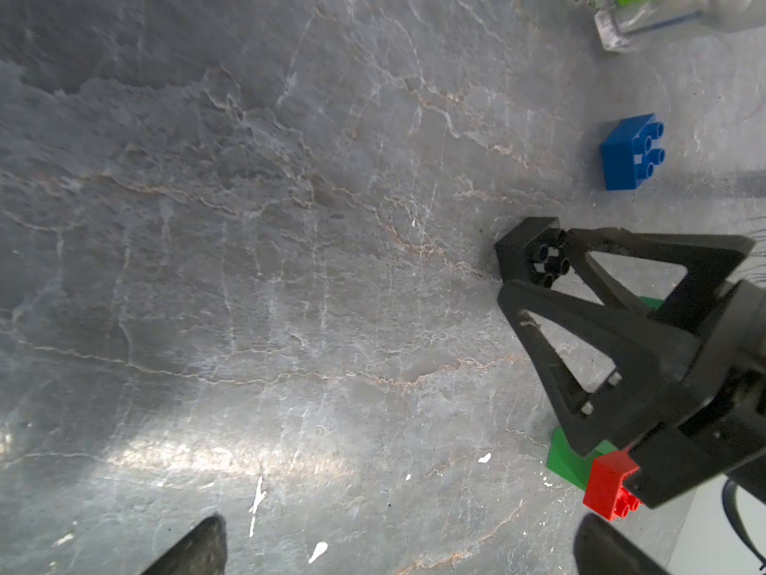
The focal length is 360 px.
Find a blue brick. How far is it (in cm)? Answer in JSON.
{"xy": [631, 150], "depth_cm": 22.1}
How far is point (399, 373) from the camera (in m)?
0.18
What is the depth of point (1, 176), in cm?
8.9
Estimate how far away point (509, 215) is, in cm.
19.9
